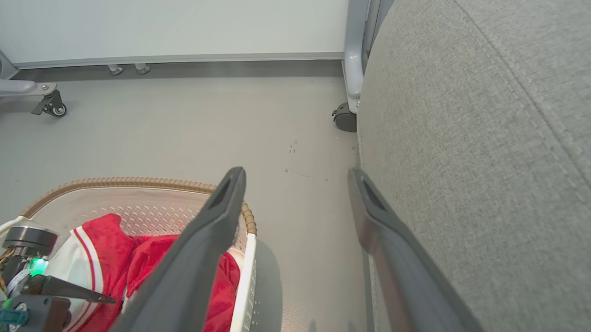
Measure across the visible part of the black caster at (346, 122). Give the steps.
Actual size ≈ 6.1 cm
Endpoints: (339, 106), (351, 132)
Size in the image = √((351 − 339)² + (132 − 106)²) = 29 px
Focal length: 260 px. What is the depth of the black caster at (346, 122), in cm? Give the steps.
Distance from the camera = focal length × actual size / size in the image = 260 × 6.1 / 29 = 54.7 cm
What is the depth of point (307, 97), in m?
0.631
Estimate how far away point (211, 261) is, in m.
0.075
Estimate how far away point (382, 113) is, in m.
0.260
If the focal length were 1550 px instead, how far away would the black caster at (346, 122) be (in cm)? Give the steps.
Distance from the camera = focal length × actual size / size in the image = 1550 × 6.1 / 29 = 326.0 cm
